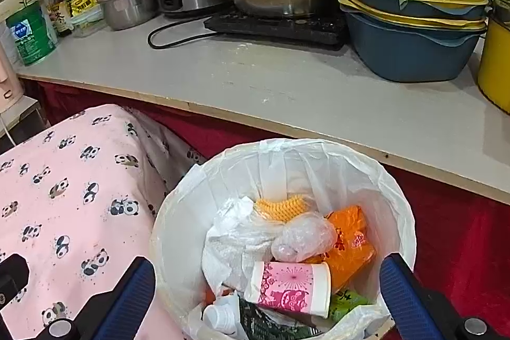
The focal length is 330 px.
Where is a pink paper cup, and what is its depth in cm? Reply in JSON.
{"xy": [292, 286], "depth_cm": 32.4}
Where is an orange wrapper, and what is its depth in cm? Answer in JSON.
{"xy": [350, 243], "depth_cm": 34.5}
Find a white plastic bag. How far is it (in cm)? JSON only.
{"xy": [392, 201], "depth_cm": 30.4}
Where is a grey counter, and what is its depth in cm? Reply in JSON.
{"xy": [317, 95], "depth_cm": 42.7}
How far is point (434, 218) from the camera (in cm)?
46.4
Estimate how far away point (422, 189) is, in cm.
43.2
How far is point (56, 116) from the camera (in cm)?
90.3
